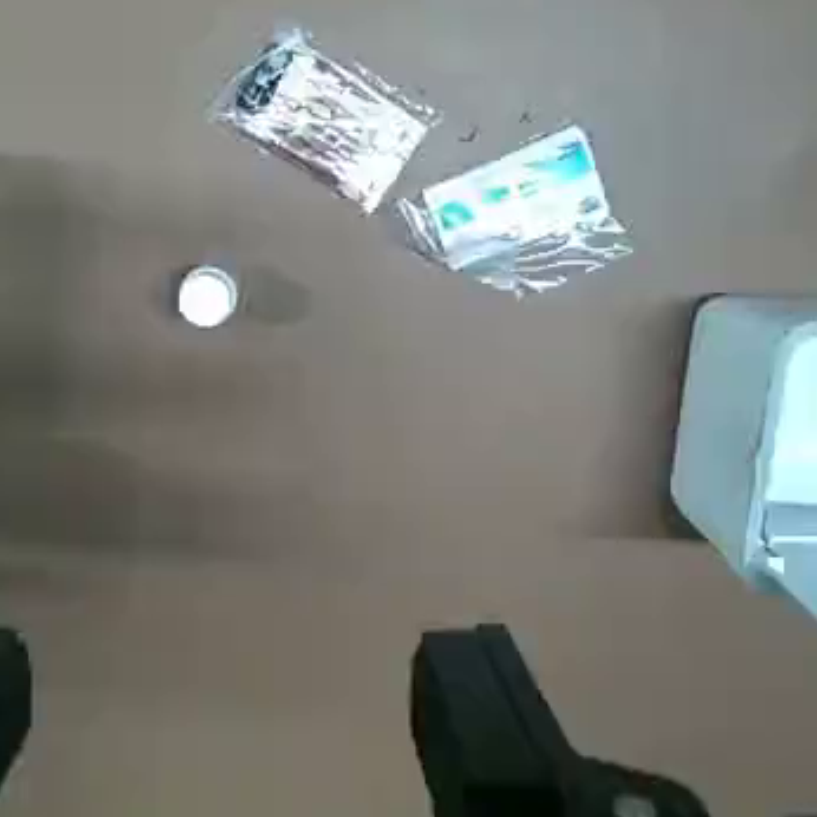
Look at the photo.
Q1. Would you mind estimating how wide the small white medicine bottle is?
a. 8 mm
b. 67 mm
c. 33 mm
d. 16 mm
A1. c.

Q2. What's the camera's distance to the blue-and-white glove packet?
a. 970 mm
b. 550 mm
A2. b.

